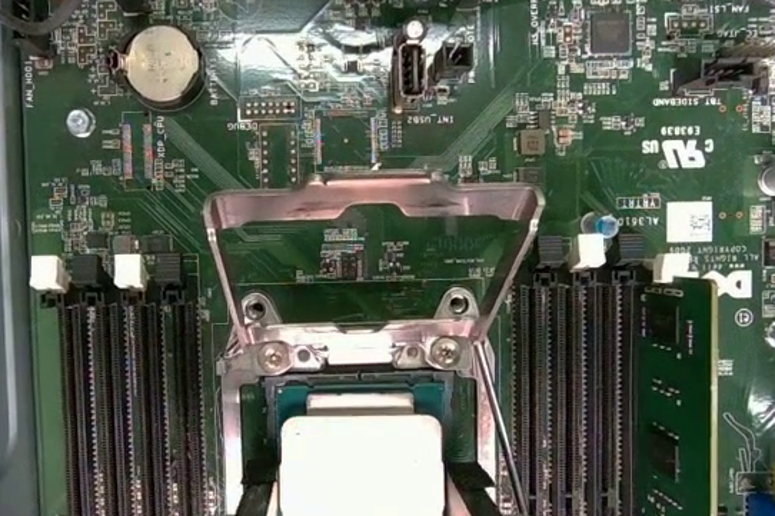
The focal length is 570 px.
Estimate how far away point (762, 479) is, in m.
0.161
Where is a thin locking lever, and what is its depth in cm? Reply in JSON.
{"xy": [502, 430], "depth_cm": 15.7}
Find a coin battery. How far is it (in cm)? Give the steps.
Location: (166, 63)
Edges: (132, 34), (191, 102)
Size in pixels = √((191 − 132)² + (102 − 34)²) = 90 px
True size ≈ 2.3 cm
Depth = focal length × true size / size in pixels = 570 × 2.3 / 90 = 14.6 cm
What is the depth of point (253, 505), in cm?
12.4
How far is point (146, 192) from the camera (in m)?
0.155
